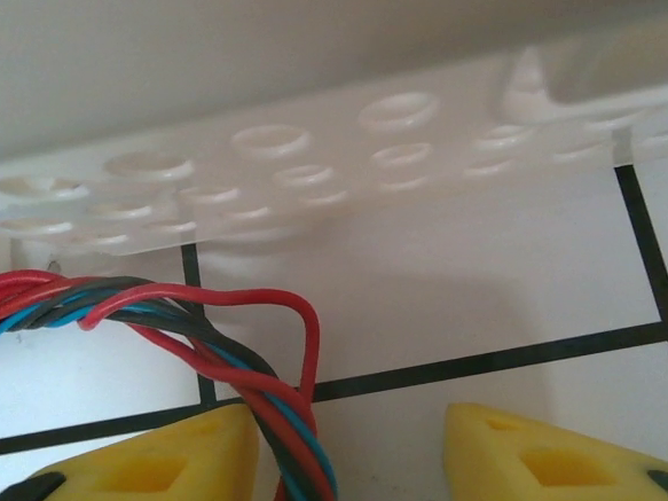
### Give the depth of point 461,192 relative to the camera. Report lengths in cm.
9.8 cm

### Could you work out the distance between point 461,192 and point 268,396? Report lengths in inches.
2.3 in

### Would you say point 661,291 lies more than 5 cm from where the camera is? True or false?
True

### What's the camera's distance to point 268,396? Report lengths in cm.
8.6 cm

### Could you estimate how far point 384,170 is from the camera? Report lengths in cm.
7.2 cm

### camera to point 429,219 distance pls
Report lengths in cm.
10.1 cm

